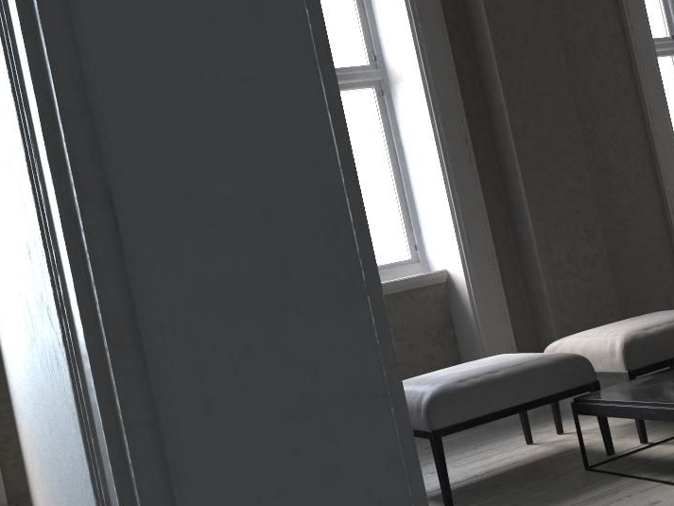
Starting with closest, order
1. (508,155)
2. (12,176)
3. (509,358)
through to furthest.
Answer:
(12,176) → (509,358) → (508,155)

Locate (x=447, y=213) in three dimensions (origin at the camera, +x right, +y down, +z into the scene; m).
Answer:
(0.61, -0.22, 4.63)

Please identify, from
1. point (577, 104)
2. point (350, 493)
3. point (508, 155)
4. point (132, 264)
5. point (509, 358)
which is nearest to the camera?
point (132, 264)

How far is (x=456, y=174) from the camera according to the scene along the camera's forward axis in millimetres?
4618

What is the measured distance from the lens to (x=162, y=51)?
1.92ft

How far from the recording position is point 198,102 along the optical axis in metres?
0.59

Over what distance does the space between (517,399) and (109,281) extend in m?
2.95

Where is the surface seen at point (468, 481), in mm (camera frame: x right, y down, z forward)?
(560, 976, 3555)

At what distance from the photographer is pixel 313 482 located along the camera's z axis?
1.93 feet

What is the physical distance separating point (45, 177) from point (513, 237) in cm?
424

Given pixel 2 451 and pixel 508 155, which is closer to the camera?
pixel 2 451

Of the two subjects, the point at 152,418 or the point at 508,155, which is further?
the point at 508,155

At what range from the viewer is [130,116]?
1.87 feet

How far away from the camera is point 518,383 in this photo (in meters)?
3.34

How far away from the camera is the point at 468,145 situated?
4671mm

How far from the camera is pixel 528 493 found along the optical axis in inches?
126

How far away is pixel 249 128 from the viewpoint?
0.60 m

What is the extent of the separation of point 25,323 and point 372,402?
1197 mm

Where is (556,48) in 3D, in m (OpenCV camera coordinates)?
(1.25, -1.16, 4.78)

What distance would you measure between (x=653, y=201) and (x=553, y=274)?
1.08m

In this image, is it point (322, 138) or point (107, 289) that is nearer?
point (107, 289)

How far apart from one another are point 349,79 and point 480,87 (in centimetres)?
75

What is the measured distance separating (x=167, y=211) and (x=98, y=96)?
9 centimetres
